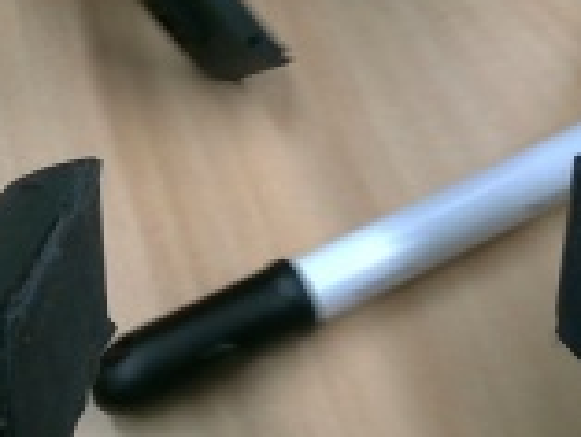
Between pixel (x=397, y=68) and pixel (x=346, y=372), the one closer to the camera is pixel (x=346, y=372).
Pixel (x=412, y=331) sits 176 millimeters from the camera.
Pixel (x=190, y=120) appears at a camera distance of 203 millimeters.
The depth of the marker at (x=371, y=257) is 171 millimeters.
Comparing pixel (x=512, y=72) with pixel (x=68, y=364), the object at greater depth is pixel (x=512, y=72).
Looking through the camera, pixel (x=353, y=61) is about 215 millimeters away.
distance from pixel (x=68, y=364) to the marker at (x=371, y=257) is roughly 95 millimeters
